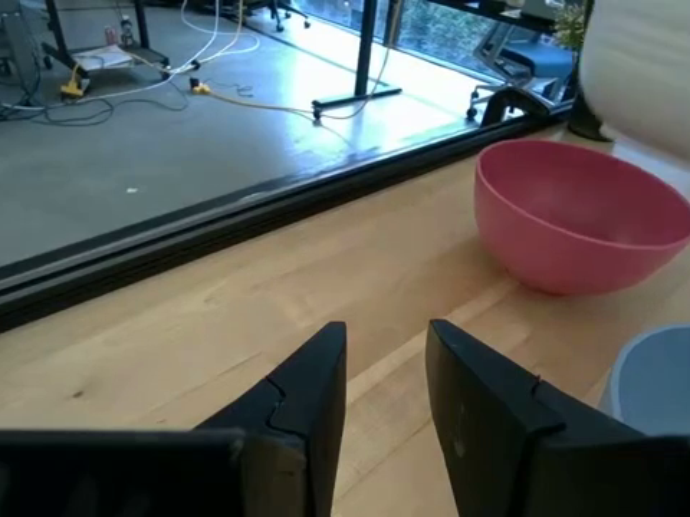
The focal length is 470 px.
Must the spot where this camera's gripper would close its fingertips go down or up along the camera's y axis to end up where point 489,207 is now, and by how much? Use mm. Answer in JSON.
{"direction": "up", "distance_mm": 55}

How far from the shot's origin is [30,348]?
0.262 m

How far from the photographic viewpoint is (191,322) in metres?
0.292

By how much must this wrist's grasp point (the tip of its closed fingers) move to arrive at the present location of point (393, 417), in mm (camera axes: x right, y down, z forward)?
(16, 67, 145)

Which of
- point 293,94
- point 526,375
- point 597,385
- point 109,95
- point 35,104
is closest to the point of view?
point 526,375

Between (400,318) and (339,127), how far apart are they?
8.513ft

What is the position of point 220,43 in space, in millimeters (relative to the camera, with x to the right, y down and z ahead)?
(-1023, -1767, 3820)

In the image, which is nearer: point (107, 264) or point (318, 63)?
point (107, 264)

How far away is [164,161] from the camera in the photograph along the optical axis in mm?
2212

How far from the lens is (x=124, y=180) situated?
6.707ft

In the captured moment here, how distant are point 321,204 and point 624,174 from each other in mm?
250

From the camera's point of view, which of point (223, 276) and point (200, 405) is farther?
point (223, 276)

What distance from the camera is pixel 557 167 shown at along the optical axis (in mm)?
395

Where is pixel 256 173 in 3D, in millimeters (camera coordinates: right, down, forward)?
(-424, -410, 2236)

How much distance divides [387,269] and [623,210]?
0.198m

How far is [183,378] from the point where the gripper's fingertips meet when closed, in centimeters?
18.6

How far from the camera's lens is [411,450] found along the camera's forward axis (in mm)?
240

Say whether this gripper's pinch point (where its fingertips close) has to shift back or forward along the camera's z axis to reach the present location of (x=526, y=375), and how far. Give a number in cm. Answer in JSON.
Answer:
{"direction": "back", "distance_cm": 3.4}

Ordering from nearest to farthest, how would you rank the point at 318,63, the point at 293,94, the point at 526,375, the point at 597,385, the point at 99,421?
the point at 526,375
the point at 99,421
the point at 597,385
the point at 293,94
the point at 318,63

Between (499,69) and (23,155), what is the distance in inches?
112.67

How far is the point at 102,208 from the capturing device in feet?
6.076

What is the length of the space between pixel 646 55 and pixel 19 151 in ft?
8.344

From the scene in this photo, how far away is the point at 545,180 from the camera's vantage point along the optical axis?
39.9cm

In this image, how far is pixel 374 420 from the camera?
0.828 feet

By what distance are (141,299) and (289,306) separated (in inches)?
3.79

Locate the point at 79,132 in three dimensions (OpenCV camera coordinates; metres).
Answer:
(-1.345, -0.638, 2.348)

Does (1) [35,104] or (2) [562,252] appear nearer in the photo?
(2) [562,252]
